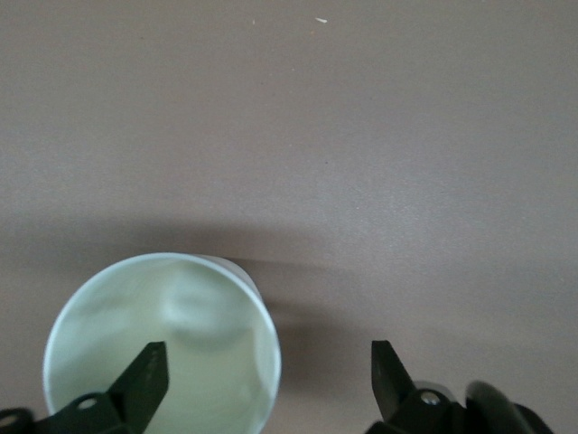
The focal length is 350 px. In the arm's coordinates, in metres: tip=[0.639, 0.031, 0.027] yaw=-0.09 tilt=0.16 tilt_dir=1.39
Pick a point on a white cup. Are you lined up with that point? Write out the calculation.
White cup: pixel (197, 303)
Where the gripper would land: (268, 345)
Gap right in the picture ≈ -0.040 m
Gap up in the picture ≈ 0.016 m
Picture right, in the arm's axes = (cos(yaw), sin(yaw)) = (cos(-0.09), sin(-0.09)) = (0.996, -0.090)
Picture up, in the arm's axes = (-sin(yaw), cos(yaw)) = (0.090, 0.996)
Move = gap right · picture right + gap up · picture up = -0.040 · (0.996, -0.090) + 0.016 · (0.090, 0.996) = (-0.038, 0.020) m
Goal = tip + move = (0.639, 0.031) + (-0.038, 0.020) = (0.601, 0.051) m
Length of the move = √((-0.038)² + 0.020²) = 0.043 m
Lined up (within 0.02 m)? 0.043 ≥ 0.02, so no
